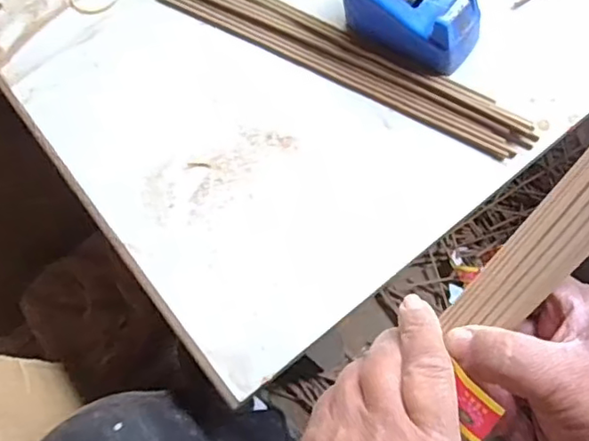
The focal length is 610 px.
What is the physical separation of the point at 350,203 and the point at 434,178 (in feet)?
0.209

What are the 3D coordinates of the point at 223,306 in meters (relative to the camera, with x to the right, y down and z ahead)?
(-0.044, 0.059, 0.427)

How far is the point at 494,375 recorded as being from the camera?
0.225 meters

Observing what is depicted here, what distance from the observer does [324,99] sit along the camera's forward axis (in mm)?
461

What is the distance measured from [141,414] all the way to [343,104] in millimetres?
256

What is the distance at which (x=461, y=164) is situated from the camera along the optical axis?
0.425 m

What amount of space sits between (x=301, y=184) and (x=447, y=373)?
0.775 feet

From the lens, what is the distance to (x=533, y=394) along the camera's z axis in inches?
8.67

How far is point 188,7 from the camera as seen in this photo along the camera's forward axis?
519 millimetres

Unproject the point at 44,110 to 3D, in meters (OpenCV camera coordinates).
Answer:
(-0.185, -0.084, 0.515)

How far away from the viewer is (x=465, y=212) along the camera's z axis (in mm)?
413

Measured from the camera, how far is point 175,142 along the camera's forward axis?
478mm

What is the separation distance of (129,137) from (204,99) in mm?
62

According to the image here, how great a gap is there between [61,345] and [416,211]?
60.0 cm

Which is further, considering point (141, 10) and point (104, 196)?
point (141, 10)

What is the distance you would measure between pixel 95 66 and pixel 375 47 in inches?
8.78

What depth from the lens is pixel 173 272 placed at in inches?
17.46

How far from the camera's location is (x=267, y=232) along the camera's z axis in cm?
44.0

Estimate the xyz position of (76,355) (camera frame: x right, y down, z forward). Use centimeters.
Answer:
(-27.2, 17.6, 84.8)

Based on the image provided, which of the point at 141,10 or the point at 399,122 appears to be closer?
the point at 399,122
